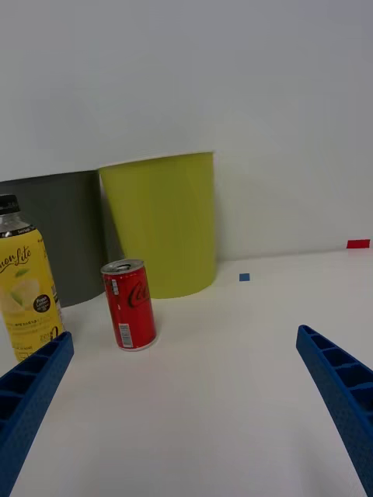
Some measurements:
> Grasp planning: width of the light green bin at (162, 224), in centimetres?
16.9 cm
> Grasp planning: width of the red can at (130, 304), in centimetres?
5.0 cm
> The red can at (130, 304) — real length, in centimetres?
11.2 cm
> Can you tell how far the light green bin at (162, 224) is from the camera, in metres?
0.476 m
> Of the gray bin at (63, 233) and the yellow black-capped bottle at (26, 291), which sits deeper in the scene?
the gray bin
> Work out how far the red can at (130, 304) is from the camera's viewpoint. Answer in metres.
0.358 m
